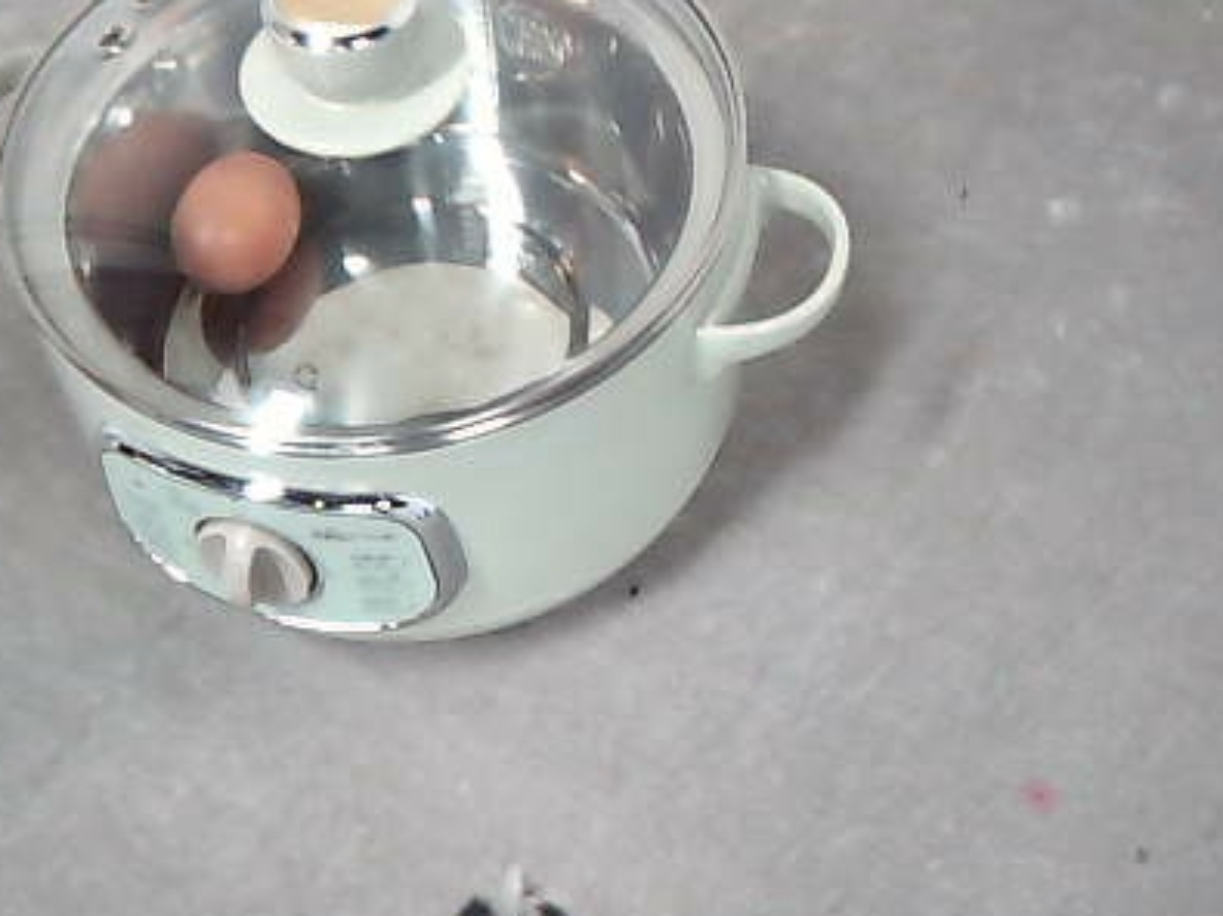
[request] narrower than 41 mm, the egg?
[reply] No.
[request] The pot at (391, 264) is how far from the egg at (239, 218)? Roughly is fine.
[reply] Roughly 67 mm.
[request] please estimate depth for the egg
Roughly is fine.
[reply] Roughly 504 mm.
